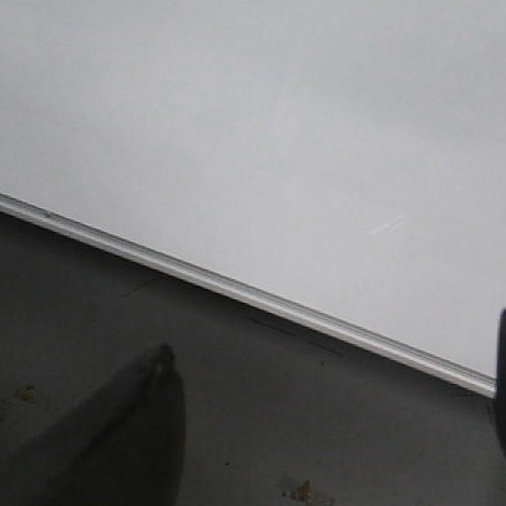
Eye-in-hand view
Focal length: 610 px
Report the depth value at the whiteboard seen at <348, 106>. Roughly is fine. 0.40 m
